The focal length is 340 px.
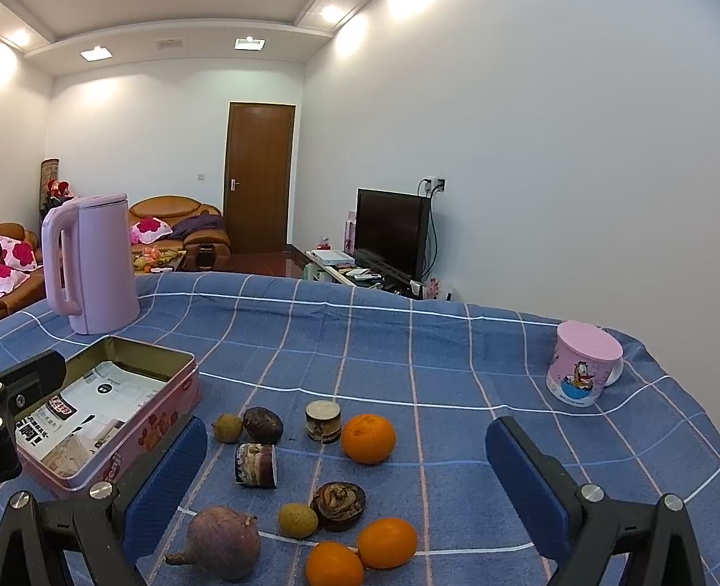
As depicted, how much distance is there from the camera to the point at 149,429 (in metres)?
0.23

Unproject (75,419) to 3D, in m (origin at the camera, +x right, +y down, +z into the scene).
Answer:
(-0.290, 0.122, 0.236)

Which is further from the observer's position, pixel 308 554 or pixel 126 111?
pixel 126 111

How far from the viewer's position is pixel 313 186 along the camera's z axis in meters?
3.60

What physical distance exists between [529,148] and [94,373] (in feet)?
4.90

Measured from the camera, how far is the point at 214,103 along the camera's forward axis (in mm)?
3524

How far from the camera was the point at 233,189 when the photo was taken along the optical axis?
3.97m

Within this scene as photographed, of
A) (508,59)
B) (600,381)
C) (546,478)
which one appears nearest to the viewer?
(546,478)

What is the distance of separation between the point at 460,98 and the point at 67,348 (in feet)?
5.99

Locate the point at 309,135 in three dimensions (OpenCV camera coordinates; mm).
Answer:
(-581, -1890, 3703)

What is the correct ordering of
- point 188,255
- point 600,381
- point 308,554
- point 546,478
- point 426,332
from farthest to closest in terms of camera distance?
point 188,255, point 426,332, point 600,381, point 308,554, point 546,478

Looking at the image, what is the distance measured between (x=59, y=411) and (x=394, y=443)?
1.137 feet

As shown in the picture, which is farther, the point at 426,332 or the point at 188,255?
the point at 188,255

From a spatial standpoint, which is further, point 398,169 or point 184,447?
point 398,169

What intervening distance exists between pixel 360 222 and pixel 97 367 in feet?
6.70

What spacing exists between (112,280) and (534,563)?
0.62 metres

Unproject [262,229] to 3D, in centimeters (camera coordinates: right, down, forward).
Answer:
(-127.6, -85.0, 429.4)

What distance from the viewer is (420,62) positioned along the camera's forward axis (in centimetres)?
173.5

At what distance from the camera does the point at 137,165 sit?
130.13 inches

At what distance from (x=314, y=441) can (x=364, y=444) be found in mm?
56

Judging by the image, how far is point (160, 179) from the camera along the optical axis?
349.3 centimetres

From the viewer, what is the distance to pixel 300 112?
4026 millimetres

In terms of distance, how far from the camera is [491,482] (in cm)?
24.0
